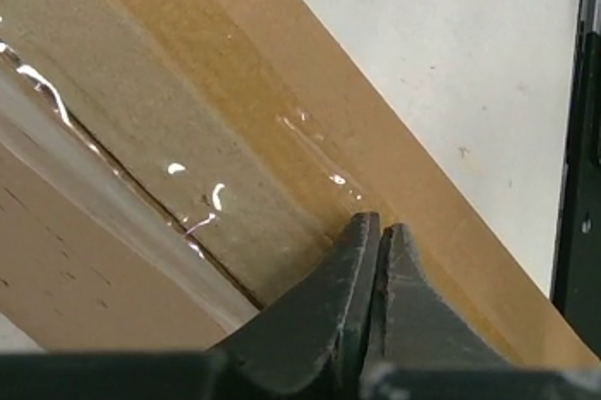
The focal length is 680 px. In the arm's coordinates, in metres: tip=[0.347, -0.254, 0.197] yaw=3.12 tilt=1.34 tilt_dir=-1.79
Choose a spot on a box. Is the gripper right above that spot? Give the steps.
Box: pixel (114, 31)
Going straight down, the gripper lands at: (108, 322)
Error right in the image ≈ -0.061 m
Error up in the image ≈ 0.031 m
Image right, in the arm's axes = (cos(yaw), sin(yaw)) = (cos(3.12), sin(3.12)) = (-1.000, 0.022)
Image up, in the arm's axes = (-sin(yaw), cos(yaw)) = (-0.022, -1.000)
Move = error right × image right + error up × image up = -0.061 × (-1.000, 0.022) + 0.031 × (-0.022, -1.000) = (0.060, -0.032) m
Target = tip + move = (0.347, -0.254) + (0.060, -0.032) = (0.407, -0.286) m
Distance to move = √(0.060² + (-0.032)²) = 0.068 m
Lined up (within 0.02 m)? 0.068 ≥ 0.02, so no
